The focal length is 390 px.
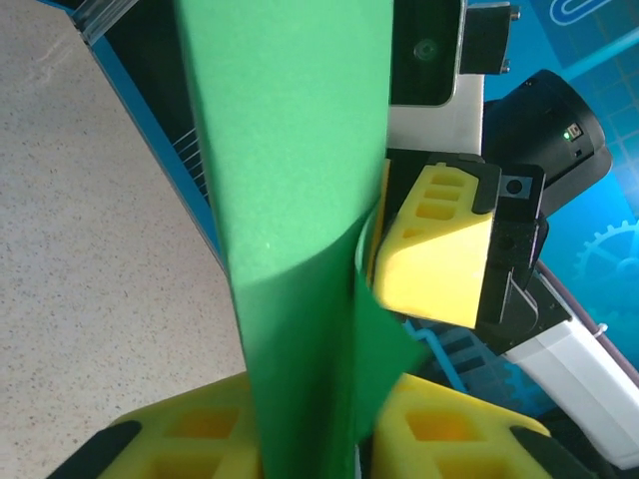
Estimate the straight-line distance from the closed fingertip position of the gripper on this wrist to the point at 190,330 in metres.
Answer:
0.487

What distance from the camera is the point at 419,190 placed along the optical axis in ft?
0.408

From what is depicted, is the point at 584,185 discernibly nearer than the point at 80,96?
Yes

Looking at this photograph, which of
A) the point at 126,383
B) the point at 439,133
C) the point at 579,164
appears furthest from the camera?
the point at 126,383

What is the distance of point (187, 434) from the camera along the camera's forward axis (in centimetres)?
6.4

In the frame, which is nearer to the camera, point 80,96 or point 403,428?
point 403,428

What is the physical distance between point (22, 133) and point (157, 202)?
0.191 meters

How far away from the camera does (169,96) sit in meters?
0.718

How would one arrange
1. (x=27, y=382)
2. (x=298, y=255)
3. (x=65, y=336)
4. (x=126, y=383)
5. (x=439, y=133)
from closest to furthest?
(x=298, y=255)
(x=439, y=133)
(x=27, y=382)
(x=65, y=336)
(x=126, y=383)

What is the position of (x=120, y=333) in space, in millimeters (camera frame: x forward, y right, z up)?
(441, -228, -108)

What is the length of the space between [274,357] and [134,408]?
43.5 centimetres

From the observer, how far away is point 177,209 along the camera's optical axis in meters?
0.638

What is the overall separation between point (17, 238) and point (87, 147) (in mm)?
187

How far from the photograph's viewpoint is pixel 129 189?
1.845ft

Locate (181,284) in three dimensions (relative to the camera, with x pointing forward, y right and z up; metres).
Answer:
(0.562, -0.200, -0.067)

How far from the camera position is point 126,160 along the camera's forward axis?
58.5 centimetres

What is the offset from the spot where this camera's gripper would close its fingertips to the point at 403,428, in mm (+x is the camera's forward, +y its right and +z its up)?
(-32, 12, 4)

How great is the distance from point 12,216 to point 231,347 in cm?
32.8

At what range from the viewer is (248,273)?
0.052m

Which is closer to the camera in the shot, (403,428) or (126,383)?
(403,428)

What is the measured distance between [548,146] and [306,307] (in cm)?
20.3

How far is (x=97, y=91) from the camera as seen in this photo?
602 millimetres

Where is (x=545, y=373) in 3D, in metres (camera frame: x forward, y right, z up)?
(0.293, 0.172, -0.103)

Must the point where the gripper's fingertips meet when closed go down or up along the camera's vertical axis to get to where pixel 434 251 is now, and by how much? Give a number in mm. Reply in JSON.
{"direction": "up", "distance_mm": 31}

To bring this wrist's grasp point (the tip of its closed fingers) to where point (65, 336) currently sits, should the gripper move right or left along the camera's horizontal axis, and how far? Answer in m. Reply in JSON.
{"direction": "left", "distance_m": 0.256}

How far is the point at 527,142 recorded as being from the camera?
0.689 ft

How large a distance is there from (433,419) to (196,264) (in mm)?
587
